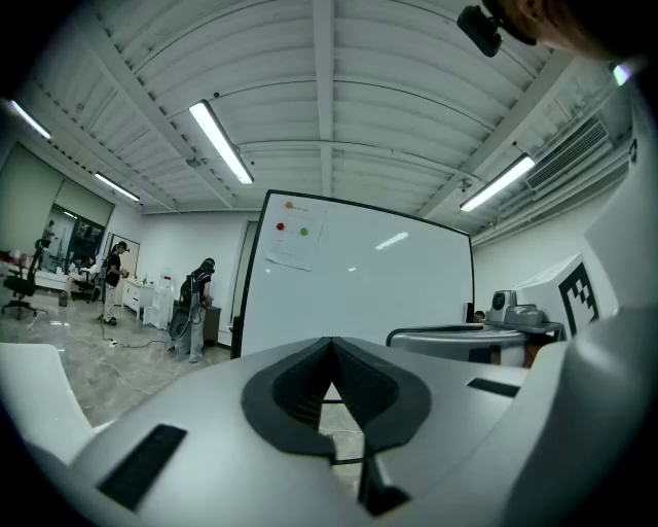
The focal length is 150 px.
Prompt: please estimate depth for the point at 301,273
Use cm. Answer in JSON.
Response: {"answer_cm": 62.6}

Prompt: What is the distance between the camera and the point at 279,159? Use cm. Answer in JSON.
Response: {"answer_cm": 181.6}

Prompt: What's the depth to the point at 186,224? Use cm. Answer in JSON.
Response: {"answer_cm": 289.1}

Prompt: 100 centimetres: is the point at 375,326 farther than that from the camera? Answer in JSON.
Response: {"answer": false}

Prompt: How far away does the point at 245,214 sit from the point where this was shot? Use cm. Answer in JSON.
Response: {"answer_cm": 305.4}

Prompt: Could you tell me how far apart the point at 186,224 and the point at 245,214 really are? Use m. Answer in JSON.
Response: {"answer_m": 1.614}

